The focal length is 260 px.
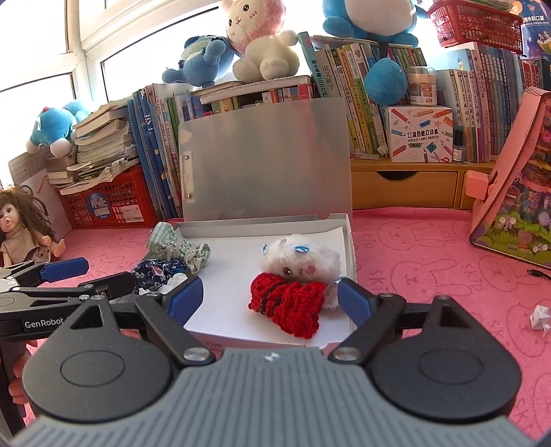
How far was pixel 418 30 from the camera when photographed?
1.184ft

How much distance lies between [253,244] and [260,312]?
15.1 centimetres

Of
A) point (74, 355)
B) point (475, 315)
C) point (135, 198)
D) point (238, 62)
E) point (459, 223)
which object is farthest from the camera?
point (135, 198)

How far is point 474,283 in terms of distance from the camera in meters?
0.240

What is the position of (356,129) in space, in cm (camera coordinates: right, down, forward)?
(15.5, -16.5, 43.7)

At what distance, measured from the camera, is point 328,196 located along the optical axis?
399 millimetres

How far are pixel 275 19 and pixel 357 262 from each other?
1.516 feet

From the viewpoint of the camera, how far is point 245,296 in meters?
0.299

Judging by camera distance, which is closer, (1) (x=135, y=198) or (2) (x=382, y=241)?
(2) (x=382, y=241)

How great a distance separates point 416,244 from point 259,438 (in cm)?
36.8

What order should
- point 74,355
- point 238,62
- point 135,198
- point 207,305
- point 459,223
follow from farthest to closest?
point 135,198
point 238,62
point 459,223
point 207,305
point 74,355

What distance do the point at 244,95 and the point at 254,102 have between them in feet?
0.079

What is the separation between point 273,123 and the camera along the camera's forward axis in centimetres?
40.5

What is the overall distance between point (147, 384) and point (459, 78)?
1.644ft

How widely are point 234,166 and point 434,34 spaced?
526 millimetres

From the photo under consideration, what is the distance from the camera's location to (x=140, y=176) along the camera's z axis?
0.484 meters

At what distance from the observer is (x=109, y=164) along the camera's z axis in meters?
0.449

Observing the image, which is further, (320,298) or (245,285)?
(245,285)

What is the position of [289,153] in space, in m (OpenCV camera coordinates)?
(0.026, -0.107, 0.410)

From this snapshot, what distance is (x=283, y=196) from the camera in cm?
43.0

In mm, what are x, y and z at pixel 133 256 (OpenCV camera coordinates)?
(-259, 69, 424)

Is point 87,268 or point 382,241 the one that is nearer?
point 87,268

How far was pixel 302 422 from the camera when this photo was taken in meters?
0.036
